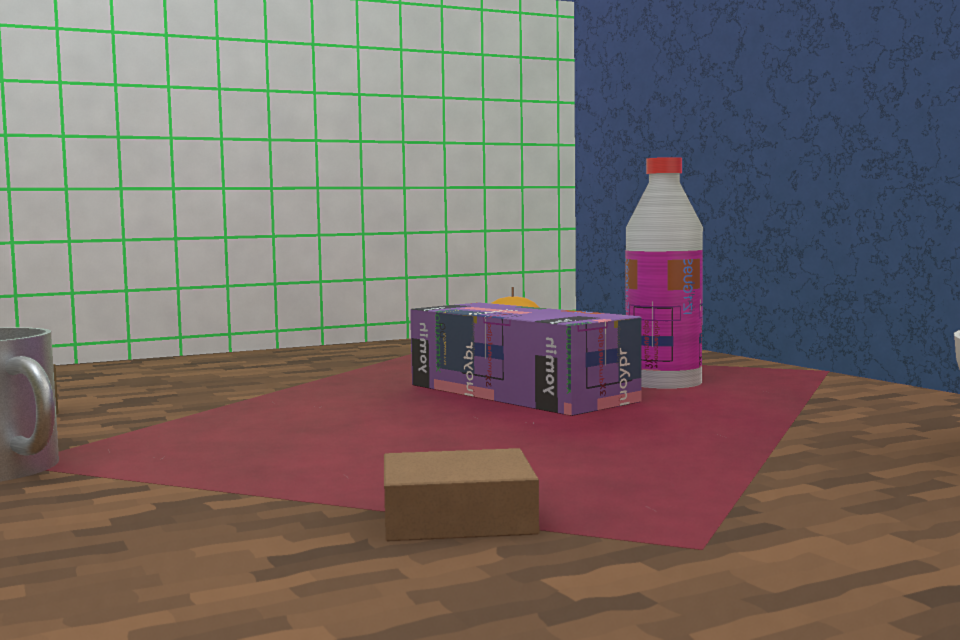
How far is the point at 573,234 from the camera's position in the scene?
1.351 m

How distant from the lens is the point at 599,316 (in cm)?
81.0

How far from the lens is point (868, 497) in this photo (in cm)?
53.8

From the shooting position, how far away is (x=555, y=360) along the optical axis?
770 millimetres

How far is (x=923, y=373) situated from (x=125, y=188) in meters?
3.558

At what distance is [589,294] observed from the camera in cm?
542.7

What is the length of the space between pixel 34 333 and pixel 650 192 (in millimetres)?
499

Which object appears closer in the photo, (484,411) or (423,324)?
(484,411)

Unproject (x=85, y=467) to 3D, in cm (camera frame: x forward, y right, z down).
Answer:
(62.9, -24.2, 9.1)

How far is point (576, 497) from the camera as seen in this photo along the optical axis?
546mm

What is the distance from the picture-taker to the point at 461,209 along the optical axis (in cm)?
127.4

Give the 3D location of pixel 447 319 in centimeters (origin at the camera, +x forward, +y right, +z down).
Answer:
(86.5, -2.7, 0.0)

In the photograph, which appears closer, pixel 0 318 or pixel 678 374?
pixel 678 374

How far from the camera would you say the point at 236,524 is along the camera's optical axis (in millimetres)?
509

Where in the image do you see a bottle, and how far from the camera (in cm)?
(666, 279), 86.5 cm

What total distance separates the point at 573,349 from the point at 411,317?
0.195m

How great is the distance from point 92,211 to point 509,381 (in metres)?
0.534
